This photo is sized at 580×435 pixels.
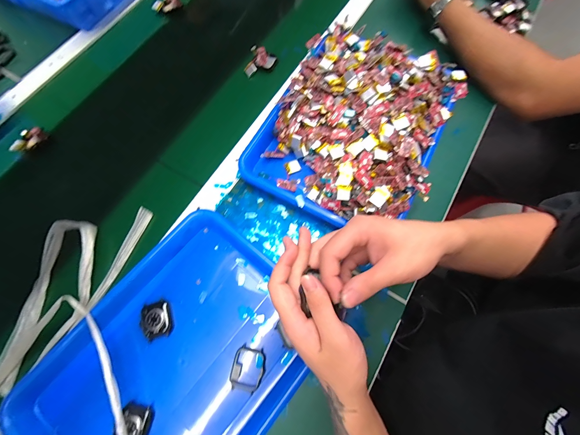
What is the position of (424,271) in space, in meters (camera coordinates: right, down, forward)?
(0.120, 0.048, 0.230)

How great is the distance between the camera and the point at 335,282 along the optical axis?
0.231 meters

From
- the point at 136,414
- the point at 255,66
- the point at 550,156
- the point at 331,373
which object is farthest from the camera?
the point at 550,156

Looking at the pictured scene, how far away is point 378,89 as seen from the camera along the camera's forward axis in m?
0.377

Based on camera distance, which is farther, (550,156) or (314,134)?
(550,156)

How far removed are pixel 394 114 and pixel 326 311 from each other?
290mm

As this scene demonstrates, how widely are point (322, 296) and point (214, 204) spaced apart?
0.238 metres

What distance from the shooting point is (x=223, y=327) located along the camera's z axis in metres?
0.338

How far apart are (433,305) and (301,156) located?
0.326 m

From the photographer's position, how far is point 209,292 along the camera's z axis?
35.3cm

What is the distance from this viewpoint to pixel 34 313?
35.0 cm

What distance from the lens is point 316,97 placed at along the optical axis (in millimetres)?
379

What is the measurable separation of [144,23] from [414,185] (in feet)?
2.132

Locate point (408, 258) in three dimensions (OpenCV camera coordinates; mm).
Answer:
(104, 36, 228)

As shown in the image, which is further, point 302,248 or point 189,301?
point 189,301

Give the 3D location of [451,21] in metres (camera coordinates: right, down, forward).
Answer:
(0.275, -0.334, 0.442)

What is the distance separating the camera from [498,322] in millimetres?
293

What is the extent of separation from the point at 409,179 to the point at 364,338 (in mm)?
221

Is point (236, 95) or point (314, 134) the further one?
point (236, 95)

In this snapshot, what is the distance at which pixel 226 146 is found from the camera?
50.9 centimetres

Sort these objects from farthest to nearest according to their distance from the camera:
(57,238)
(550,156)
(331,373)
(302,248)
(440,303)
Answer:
1. (550,156)
2. (440,303)
3. (57,238)
4. (302,248)
5. (331,373)

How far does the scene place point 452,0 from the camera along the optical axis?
434mm

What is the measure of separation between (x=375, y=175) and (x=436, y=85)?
18.5 cm
